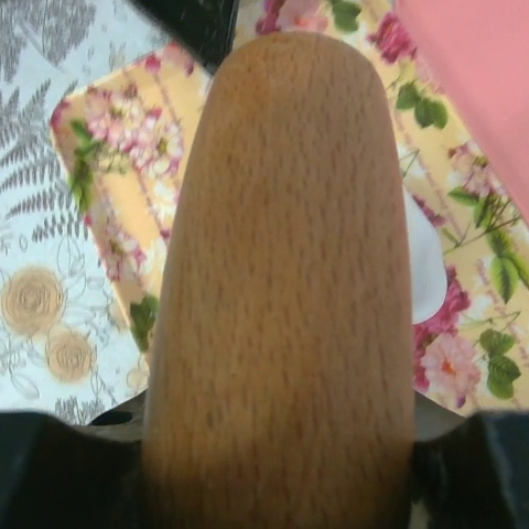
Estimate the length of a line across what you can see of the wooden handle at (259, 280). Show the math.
True span ≈ 3.5 cm
Endpoints: (163, 280), (408, 280)
Span in pixels = 408 − 163 = 245 px
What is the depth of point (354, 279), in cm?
6.3
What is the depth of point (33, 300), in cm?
28.0
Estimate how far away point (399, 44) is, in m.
0.289
